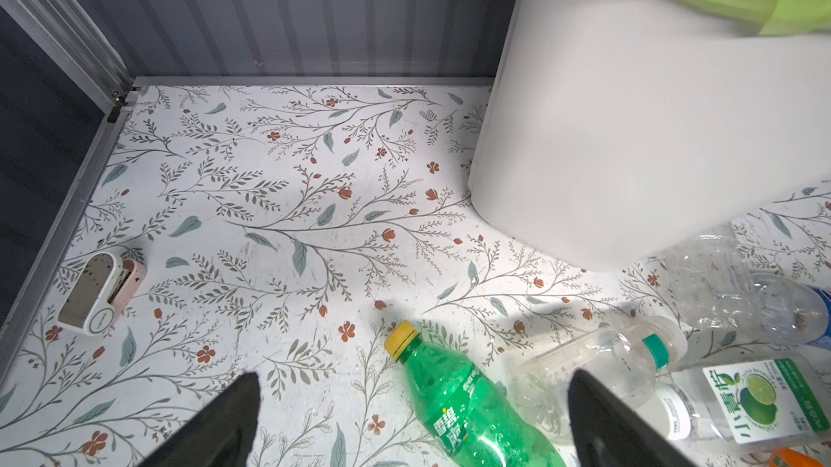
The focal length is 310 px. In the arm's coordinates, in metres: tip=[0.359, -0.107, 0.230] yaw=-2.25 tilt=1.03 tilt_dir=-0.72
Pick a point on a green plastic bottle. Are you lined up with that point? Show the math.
Green plastic bottle: at (500, 449)
Going straight down, the gripper lands at: (394, 411)
Offset right in the image ≈ 0.076 m
Offset up in the image ≈ -0.024 m
Image right, in the arm's axes = (cos(yaw), sin(yaw)) = (cos(-2.25), sin(-2.25)) = (-0.628, -0.778)
Image up, in the arm's axes = (-sin(yaw), cos(yaw)) = (0.778, -0.628)
Move = offset right × image right + offset up × image up = 0.076 × (-0.628, -0.778) + (-0.024) × (0.778, -0.628) = (-0.066, -0.044) m
Goal = tip + move = (0.359, -0.107) + (-0.066, -0.044) = (0.293, -0.151) m
Distance to move = √((-0.066)² + (-0.044)²) = 0.079 m
Lined up (within 0.02 m)? 0.079 ≥ 0.02, so no
